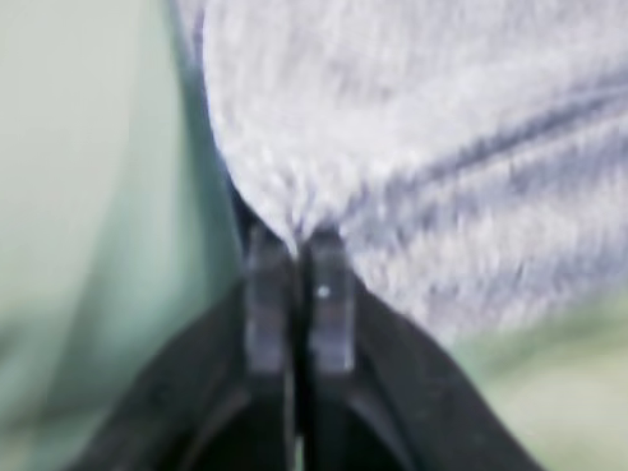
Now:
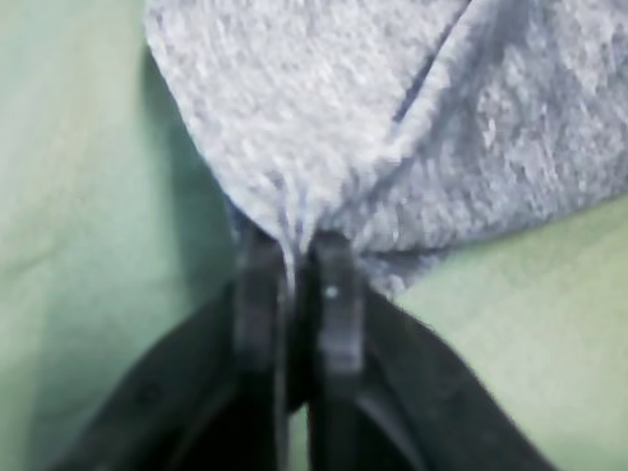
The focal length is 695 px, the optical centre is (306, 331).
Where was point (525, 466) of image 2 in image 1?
on the gripper
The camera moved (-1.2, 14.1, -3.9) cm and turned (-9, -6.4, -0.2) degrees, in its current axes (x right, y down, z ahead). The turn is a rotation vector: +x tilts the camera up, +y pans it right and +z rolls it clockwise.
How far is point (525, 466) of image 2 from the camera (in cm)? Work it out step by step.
Match in image 1: it moves with the camera, so can't triangulate
Depth ≈ 6.9 cm
